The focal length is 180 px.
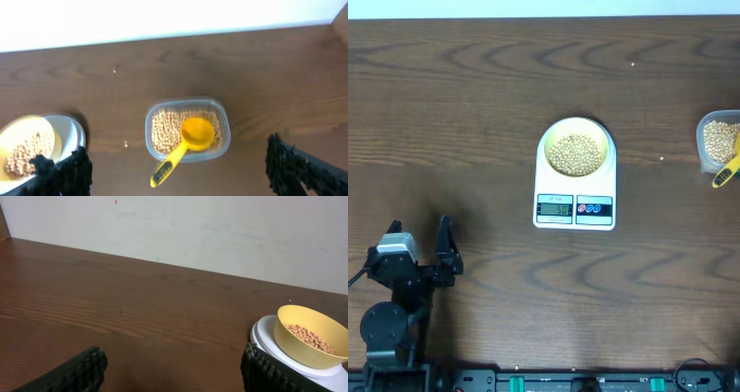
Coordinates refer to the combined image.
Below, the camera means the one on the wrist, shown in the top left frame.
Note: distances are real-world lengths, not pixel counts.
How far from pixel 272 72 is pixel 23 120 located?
1.978ft

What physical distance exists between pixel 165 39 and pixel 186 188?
0.43 metres

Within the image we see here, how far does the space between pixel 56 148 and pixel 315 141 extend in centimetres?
54.2

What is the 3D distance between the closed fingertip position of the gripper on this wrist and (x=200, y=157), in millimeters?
236

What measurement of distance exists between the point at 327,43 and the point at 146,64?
556 millimetres

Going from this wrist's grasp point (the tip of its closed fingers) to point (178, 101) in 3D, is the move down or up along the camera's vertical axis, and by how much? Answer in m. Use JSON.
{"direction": "up", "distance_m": 0.026}

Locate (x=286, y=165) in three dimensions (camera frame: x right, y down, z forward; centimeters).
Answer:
(5.1, 3.1, 7.8)

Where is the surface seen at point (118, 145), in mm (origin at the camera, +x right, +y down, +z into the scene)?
(-123, 111, 402)

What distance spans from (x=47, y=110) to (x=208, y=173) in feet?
1.41

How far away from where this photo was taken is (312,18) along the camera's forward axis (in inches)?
22.27

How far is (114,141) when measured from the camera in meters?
0.41

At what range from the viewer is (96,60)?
537 mm

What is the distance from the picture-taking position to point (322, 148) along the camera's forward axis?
0.38 metres

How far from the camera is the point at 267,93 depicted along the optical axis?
1.489 feet

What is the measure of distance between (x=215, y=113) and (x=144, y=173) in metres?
0.20

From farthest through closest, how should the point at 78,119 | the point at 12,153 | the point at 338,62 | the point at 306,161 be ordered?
1. the point at 338,62
2. the point at 78,119
3. the point at 12,153
4. the point at 306,161

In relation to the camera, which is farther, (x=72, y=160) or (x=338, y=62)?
(x=338, y=62)

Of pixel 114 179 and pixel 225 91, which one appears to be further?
pixel 225 91

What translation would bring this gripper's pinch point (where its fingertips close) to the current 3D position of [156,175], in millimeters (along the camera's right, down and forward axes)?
(-26, 93, 195)

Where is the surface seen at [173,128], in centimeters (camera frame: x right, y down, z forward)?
(0.3, 6.5, 36.5)

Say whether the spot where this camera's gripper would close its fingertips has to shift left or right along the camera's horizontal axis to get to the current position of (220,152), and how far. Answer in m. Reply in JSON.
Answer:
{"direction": "right", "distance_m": 0.087}

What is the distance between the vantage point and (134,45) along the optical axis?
56.2 cm

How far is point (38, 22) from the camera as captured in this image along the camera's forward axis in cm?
49.1

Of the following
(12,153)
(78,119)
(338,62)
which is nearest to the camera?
(12,153)

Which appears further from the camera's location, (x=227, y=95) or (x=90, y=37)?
(x=90, y=37)

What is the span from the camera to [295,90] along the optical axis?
456mm

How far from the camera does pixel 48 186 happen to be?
0.07m
